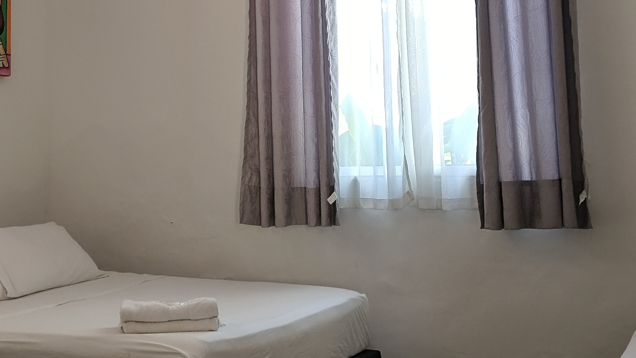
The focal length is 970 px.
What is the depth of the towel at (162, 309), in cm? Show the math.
Endpoints: (120, 311), (218, 308)
True size ≈ 33.2 cm
Size in pixels = √((218 − 120)² + (311 − 308)²) = 98 px
Distance from the camera = focal length × true size ÷ size in pixels = 970 × 33.2 ÷ 98 = 328.6 cm
